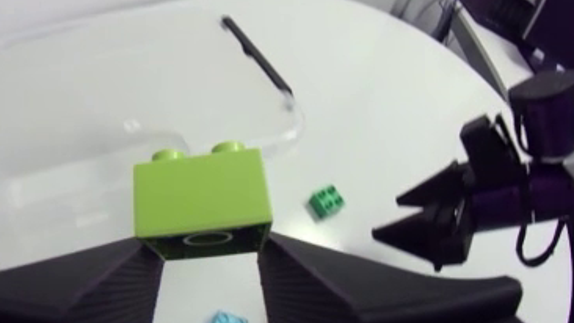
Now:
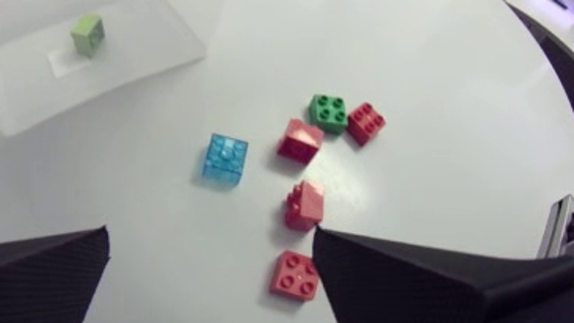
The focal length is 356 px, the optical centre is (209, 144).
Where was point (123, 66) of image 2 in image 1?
hidden
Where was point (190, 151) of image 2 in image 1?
[198, 319]
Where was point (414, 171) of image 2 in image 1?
out of view
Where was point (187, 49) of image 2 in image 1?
hidden
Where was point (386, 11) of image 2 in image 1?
[398, 158]
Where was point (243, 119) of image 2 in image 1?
[247, 290]
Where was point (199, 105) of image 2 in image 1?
[209, 274]
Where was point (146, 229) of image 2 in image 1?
out of view
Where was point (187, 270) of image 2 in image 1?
out of view
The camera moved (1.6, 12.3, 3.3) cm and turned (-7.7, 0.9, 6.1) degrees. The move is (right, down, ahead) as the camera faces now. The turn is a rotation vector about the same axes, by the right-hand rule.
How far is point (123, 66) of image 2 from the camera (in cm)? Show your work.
In image 1: hidden, so can't triangulate
Depth by eye ~ 31.2 cm
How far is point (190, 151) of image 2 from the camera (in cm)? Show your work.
In image 1: (198, 319)
Lens distortion: too large to triangulate
Depth by eye ~ 31.0 cm
